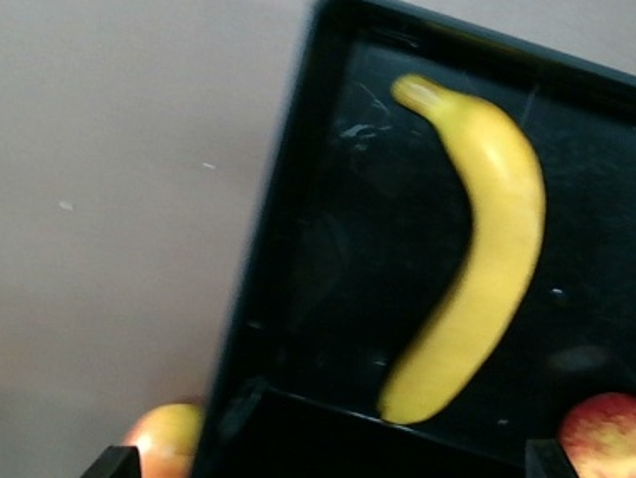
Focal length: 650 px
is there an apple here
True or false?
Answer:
True.
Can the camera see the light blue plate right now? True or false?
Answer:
False.
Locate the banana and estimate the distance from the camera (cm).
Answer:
<485, 254>, 32.1 cm
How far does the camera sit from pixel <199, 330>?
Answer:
40.0 cm.
